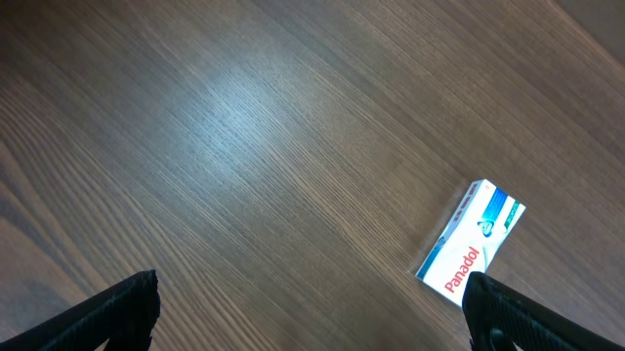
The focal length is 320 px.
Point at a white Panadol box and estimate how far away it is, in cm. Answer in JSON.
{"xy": [486, 214], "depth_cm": 30.9}
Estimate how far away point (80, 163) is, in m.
0.313
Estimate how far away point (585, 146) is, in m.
0.359
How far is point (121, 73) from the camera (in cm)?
32.9
